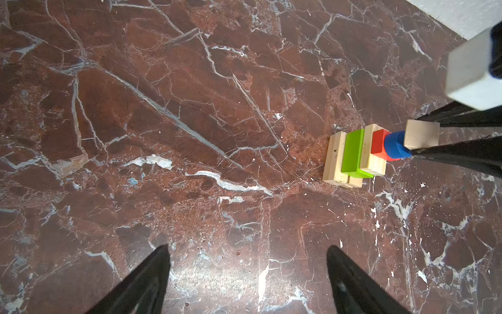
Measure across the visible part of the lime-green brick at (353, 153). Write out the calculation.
True span ~ 6.5 cm
Edges: (349, 133), (358, 178)
Span in pixels = sqrt((358 - 349)**2 + (178 - 133)**2) = 46 px
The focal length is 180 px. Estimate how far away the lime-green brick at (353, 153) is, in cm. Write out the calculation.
Depth = focal length * true span / span in pixels = 180 * 6.5 / 46 = 25.4 cm
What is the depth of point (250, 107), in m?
0.273
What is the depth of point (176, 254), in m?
0.221
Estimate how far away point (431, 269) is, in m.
0.334
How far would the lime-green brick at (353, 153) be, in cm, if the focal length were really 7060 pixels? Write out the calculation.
Depth = focal length * true span / span in pixels = 7060 * 6.5 / 46 = 997.6 cm
